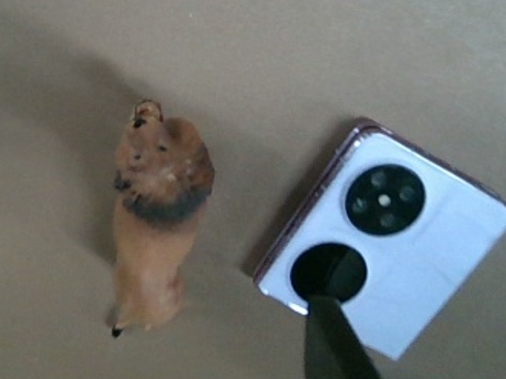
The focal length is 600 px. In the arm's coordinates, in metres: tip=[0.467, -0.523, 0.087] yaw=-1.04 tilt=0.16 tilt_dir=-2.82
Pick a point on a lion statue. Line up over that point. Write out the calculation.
Lion statue: pixel (158, 227)
Going straight down, the gripper lands at: (143, 265)
Offset right in the image ≈ 0.007 m
Offset up in the image ≈ 0.017 m
Image right, in the arm's axes = (cos(yaw), sin(yaw)) = (cos(-1.04), sin(-1.04)) = (0.506, -0.862)
Image up, in the arm's axes = (-sin(yaw), cos(yaw)) = (0.862, 0.506)
Move = offset right × image right + offset up × image up = 0.007 × (0.506, -0.862) + 0.017 × (0.862, 0.506) = (0.018, 0.003) m
New position = tip + move = (0.467, -0.523) + (0.018, 0.003) = (0.485, -0.520) m
Distance to move = √(0.018² + 0.003²) = 0.018 m
Lined up to begin with (within 0.02 m)? 0.018 < 0.02, so yes
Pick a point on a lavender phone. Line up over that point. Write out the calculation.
Lavender phone: pixel (388, 233)
Going straight down, the gripper lands at: (143, 265)
Offset right in the image ≈ 0.095 m
Offset up in the image ≈ -0.007 m, ignoring height (the point only appears above the landing spot because of the viewpoint)
Image right, in the arm's axes = (cos(yaw), sin(yaw)) = (cos(-1.04), sin(-1.04)) = (0.506, -0.862)
Image up, in the arm's axes = (-sin(yaw), cos(yaw)) = (0.862, 0.506)
Move = offset right × image right + offset up × image up = 0.095 × (0.506, -0.862) + (-0.007) × (0.862, 0.506) = (0.042, -0.085) m
New position = tip + move = (0.467, -0.523) + (0.042, -0.085) = (0.509, -0.608) m
Distance to move = √(0.042² + (-0.085)²) = 0.095 m
Lined up to begin with (within 0.02 m)? 0.095 ≥ 0.02, so no
